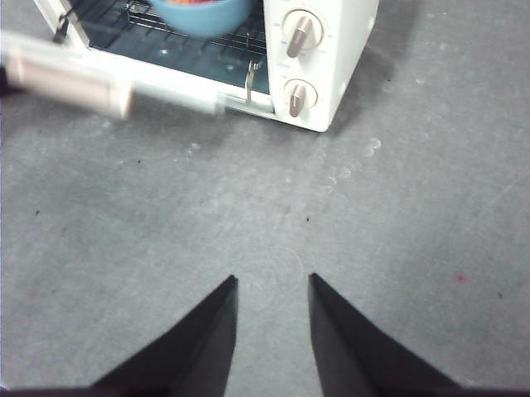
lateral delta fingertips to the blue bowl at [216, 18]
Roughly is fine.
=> Left 2 in.
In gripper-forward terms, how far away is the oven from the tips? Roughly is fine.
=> ~11 in.
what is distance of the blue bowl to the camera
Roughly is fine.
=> ~14 in.
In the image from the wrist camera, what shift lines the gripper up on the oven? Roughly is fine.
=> Right 0 in, up 2 in.
